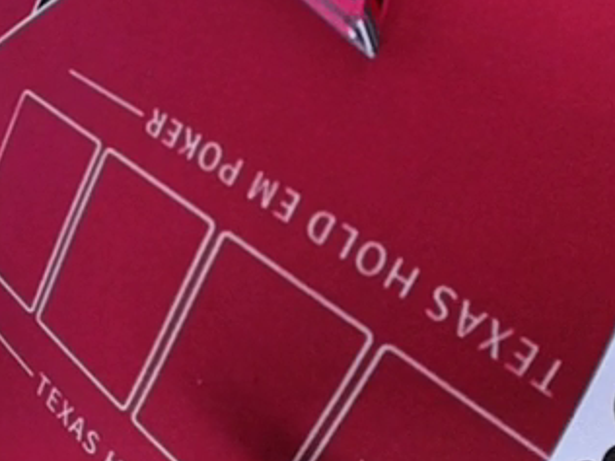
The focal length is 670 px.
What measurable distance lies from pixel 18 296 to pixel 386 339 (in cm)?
9.6

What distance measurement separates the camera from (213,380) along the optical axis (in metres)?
0.123

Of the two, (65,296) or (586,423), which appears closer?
(586,423)

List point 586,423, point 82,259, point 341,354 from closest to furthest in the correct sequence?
point 586,423 → point 341,354 → point 82,259

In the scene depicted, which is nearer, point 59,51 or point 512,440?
point 512,440

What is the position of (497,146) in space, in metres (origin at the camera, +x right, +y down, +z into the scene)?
(0.029, -0.013, 0.101)

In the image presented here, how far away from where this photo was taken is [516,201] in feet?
0.324

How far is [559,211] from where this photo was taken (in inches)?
3.75

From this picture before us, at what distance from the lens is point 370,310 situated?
0.358ft

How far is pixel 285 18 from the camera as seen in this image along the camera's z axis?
12.1cm

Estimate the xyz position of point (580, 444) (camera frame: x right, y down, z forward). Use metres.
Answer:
(0.041, 0.031, 0.091)

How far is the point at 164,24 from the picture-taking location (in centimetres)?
13.6

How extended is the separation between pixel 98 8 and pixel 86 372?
0.084 m

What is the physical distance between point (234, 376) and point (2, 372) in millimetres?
73

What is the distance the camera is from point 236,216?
0.404 ft

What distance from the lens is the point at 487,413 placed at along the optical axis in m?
0.098

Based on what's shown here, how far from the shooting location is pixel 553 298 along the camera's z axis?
0.311 ft

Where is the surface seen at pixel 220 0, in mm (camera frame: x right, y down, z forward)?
(-17, -46, 129)

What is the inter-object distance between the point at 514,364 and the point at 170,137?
0.259 ft

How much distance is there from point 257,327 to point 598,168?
64mm

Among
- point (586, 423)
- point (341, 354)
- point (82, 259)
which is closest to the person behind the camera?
point (586, 423)
